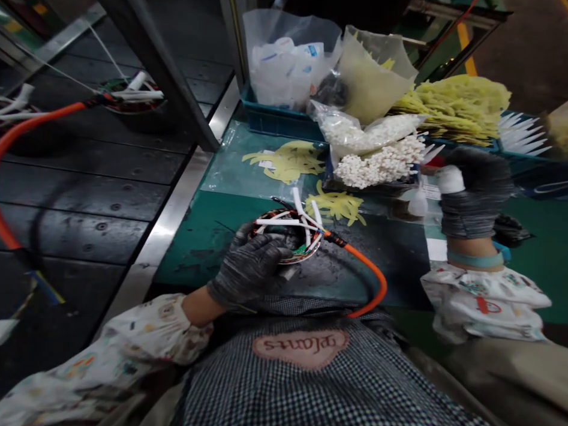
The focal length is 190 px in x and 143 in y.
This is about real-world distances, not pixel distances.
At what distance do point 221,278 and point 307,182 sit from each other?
292 millimetres

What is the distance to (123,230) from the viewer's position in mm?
377

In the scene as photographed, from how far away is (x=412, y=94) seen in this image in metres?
0.364

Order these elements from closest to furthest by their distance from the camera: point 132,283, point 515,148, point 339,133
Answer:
point 339,133, point 132,283, point 515,148

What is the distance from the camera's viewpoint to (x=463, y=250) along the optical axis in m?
0.226

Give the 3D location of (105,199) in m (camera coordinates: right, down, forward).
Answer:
(-0.341, -0.034, 0.393)

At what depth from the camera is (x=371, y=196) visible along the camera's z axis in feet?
1.349

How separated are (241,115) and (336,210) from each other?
1.266 ft

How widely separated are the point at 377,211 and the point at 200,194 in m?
0.375

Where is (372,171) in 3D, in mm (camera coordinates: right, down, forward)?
(143, -89, 291)

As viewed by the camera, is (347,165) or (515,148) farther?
(515,148)

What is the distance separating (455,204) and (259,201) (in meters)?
0.314

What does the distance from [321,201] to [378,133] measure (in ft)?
0.620

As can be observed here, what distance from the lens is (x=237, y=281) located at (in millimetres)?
261

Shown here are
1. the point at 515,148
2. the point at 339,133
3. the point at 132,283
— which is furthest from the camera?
the point at 515,148

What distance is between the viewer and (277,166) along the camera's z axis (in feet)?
1.392

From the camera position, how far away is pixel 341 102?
35.3 centimetres

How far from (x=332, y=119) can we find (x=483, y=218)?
266mm

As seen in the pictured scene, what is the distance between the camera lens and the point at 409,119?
0.913 feet

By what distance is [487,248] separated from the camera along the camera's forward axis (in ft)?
0.706

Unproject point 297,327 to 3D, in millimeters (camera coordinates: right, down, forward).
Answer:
(23, 243, 299)

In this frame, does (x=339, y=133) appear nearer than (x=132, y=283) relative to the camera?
Yes

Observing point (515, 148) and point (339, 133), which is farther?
point (515, 148)
